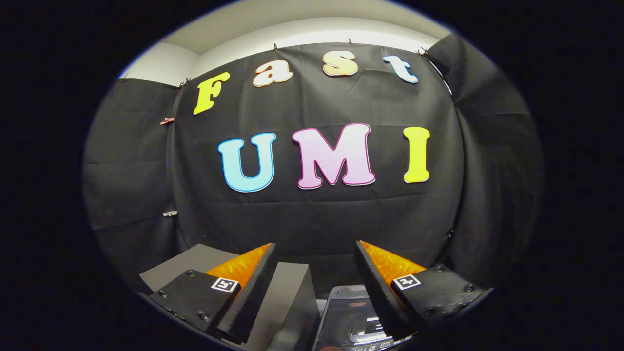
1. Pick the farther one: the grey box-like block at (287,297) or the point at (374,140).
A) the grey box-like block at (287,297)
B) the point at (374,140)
B
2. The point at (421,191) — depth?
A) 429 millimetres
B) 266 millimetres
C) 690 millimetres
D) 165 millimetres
C
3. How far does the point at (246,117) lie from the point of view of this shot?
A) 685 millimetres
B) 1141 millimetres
A
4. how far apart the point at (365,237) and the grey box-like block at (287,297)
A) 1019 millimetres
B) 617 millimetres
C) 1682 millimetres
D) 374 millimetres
B
